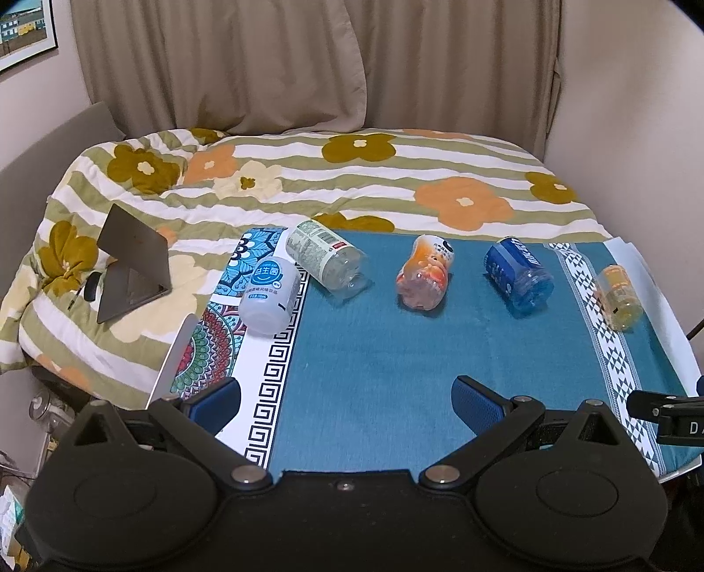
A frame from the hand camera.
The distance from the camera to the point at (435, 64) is 1.083 m.
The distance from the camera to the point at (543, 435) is 0.085 m.
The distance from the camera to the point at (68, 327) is 0.631 m.
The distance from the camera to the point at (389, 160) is 1.012 m.
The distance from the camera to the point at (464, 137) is 1.171 m.
